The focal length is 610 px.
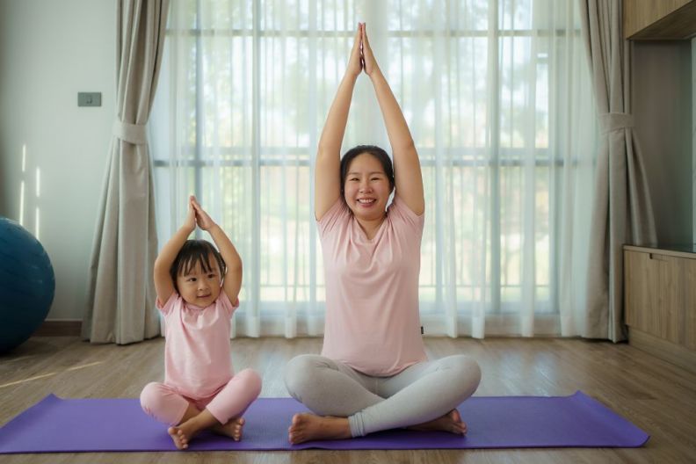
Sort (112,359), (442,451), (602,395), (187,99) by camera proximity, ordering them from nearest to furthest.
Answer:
(442,451), (602,395), (112,359), (187,99)

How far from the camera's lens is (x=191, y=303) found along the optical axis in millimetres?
1975

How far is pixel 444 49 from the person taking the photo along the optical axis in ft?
12.1

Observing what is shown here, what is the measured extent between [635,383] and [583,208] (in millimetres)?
1364

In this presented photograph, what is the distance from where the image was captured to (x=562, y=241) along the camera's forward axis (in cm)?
369

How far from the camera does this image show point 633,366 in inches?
117

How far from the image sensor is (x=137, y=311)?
3.55 metres

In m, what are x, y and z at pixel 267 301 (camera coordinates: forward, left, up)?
(3.74, 0.49, -0.42)

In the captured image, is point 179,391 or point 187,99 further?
point 187,99

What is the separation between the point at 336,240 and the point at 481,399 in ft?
2.86

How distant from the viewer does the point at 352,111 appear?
12.1 ft

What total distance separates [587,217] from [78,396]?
2.92m

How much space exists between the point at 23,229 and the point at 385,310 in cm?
220

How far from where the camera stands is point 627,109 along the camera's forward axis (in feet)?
11.8

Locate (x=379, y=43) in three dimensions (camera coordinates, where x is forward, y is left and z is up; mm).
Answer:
(3703, -188, 1135)

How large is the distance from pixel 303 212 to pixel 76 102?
154cm

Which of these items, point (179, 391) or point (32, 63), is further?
point (32, 63)

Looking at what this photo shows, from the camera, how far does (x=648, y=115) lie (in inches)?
148

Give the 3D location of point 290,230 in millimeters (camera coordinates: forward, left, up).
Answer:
(3709, 347, 8)

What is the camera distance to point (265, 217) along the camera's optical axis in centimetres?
372

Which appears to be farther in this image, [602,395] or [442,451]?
[602,395]

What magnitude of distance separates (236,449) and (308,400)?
0.25m

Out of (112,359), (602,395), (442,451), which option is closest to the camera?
(442,451)
